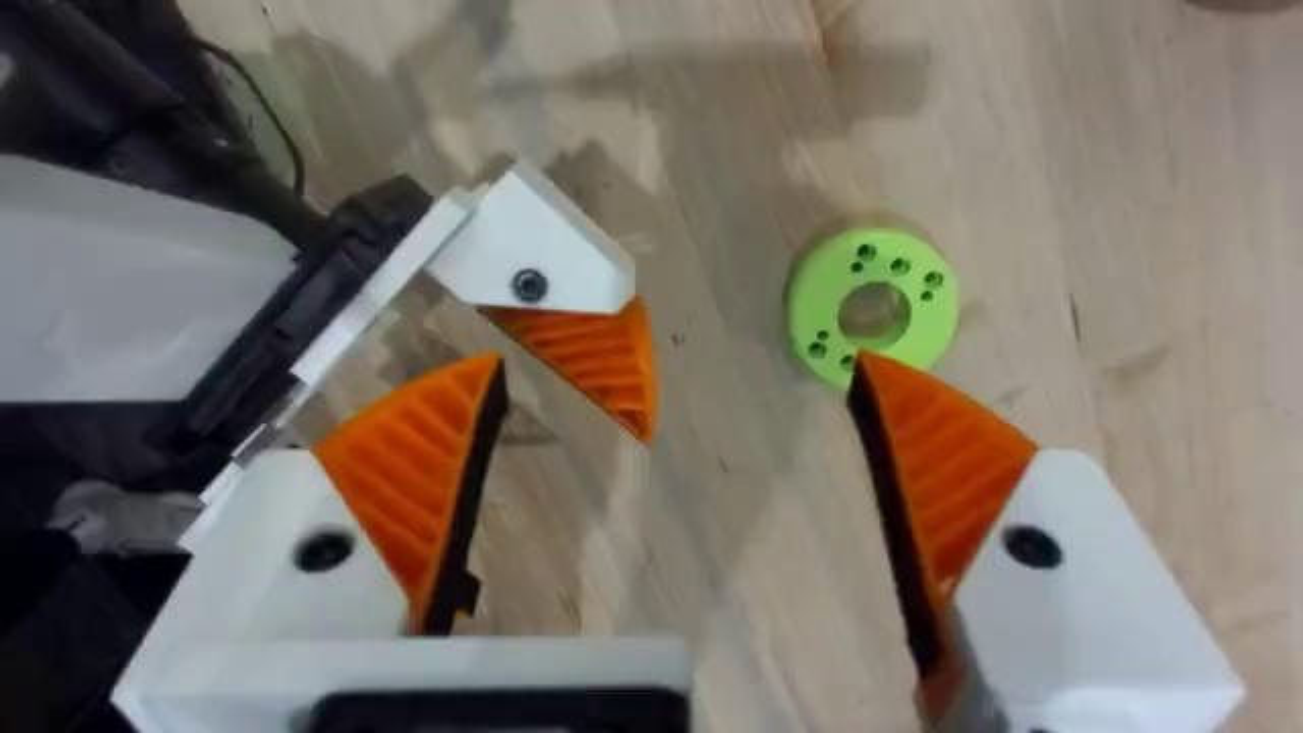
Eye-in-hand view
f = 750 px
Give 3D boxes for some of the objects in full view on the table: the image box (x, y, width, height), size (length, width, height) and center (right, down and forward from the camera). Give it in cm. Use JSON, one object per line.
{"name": "green round disc", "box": [786, 228, 173, 161], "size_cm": [8.6, 8.0, 2.1], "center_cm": [11.7, -3.5, 40.1]}

